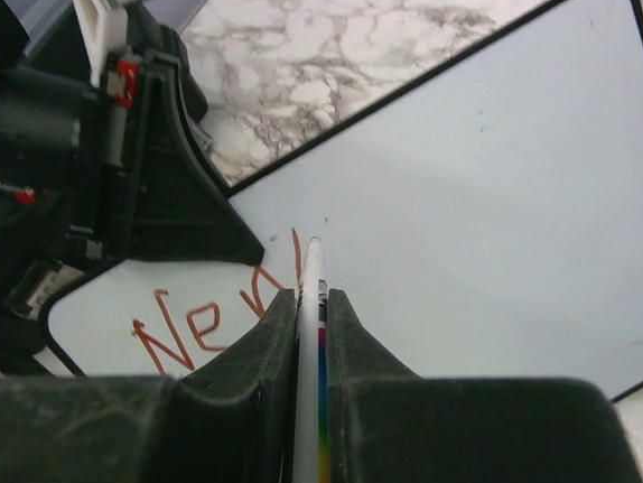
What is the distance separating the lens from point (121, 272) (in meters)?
0.276

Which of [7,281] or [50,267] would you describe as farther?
[50,267]

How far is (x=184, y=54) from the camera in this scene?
522 mm

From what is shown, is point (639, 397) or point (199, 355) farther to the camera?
point (639, 397)

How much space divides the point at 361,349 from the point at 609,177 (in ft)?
0.937

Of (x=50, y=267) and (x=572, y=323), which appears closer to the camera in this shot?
(x=572, y=323)

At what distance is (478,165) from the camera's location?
28.2 cm

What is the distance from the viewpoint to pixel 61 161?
0.208 m

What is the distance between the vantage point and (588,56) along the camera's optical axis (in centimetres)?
27.4

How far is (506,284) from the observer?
30.6 centimetres

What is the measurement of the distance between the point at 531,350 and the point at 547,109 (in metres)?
0.172

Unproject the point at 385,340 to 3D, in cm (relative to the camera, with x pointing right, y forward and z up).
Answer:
(4.5, 30.6, -6.9)

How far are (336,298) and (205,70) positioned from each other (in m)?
0.593

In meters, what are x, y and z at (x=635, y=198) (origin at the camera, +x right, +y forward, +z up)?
(0.224, 0.304, 0.030)

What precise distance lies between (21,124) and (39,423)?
21.5 centimetres

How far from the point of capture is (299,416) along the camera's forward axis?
0.103 m

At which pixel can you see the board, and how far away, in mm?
[476, 195], 288 mm

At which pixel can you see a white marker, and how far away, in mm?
(310, 265), 171 mm

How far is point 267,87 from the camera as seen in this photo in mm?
595
